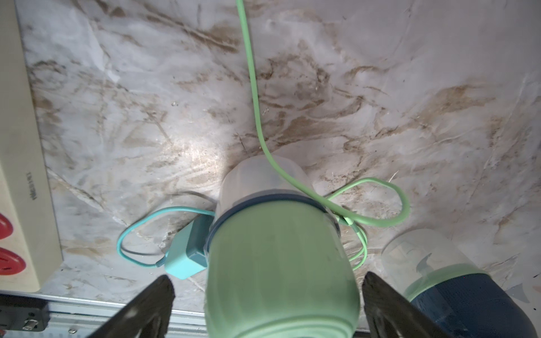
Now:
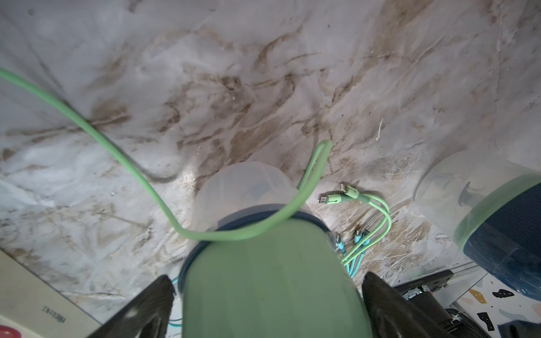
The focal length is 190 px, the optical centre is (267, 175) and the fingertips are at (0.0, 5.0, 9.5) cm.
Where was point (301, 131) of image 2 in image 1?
[343, 145]
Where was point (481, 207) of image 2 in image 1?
[434, 274]
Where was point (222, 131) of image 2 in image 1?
[291, 108]
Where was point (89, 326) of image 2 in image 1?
[48, 220]
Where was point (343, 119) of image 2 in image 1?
[374, 154]
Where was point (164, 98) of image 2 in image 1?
[270, 55]
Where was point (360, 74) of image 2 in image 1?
[403, 128]
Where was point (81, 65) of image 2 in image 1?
out of view
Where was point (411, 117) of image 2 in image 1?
[414, 181]
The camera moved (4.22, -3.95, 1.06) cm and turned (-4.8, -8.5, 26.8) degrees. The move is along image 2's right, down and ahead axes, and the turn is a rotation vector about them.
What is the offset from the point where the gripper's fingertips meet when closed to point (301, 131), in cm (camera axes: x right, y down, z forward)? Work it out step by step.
Same point in image 1: (343, 145)
Lens distortion: small
Corrected for the turn = (343, 145) rotated by (4.8, 8.5, -26.8) degrees = (351, 85)
Parallax in x = 351 - 301 = 50 px
Pixels from centre = 351 - 267 = 84 px
Depth = (focal length * move right - pixels from centre * move ahead) / parallax = (190 * 4.22 - 84 * 1.06) / 50 = (801.8 - 89.04) / 50 = 712.76 / 50 = 14.3 cm
Right of the camera: about 2.6 cm
Down from the camera: about -3.1 cm
Offset = (right, down, depth) - fingertips = (2.6, -3.1, 14.3) - (0.0, 5.0, 9.5) = (2.6, -8.1, 4.8) cm
Would closing now pinch that exact spot? no
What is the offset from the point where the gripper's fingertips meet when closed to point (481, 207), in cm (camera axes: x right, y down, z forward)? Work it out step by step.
Same point in image 1: (434, 274)
Lens distortion: small, but non-square pixels can throw off triangulation
Depth by eye: about 15.7 cm
Right of the camera: about 17.7 cm
Down from the camera: about 2.4 cm
Offset = (right, down, depth) - fingertips = (17.7, 2.4, 15.7) - (0.0, 5.0, 9.5) = (17.7, -2.6, 6.2) cm
Would closing now pinch that exact spot? no
